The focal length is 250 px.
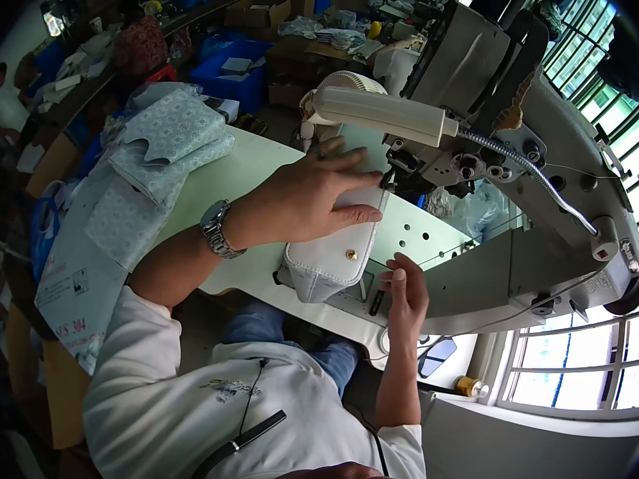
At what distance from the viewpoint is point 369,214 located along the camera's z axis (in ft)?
0.881

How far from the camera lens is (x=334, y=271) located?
0.866 feet

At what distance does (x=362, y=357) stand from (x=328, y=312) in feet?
0.657

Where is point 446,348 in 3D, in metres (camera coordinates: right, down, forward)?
(0.680, 0.576, 1.096)

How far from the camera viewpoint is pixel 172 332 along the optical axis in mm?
268

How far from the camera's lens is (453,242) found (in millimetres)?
822

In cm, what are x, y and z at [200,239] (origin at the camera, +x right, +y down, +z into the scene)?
(-12.7, -0.1, 24.2)

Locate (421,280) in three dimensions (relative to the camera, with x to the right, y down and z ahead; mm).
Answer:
(168, 66, 377)

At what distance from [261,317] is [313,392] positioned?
0.362m

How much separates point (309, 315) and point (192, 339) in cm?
83.6

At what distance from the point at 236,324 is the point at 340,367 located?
316 millimetres

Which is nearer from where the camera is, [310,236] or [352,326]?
[310,236]

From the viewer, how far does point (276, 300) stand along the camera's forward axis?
679 mm

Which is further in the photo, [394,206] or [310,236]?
[394,206]

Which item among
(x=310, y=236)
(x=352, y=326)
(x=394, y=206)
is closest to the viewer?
(x=310, y=236)

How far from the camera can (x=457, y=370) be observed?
66.6 centimetres

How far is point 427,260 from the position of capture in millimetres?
795

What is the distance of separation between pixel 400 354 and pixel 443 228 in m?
0.619

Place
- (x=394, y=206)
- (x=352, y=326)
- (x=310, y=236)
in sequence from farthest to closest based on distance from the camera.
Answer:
1. (x=394, y=206)
2. (x=352, y=326)
3. (x=310, y=236)

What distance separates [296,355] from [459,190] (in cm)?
53.1

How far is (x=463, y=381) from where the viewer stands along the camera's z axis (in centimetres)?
62.0

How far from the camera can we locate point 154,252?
26.4 centimetres
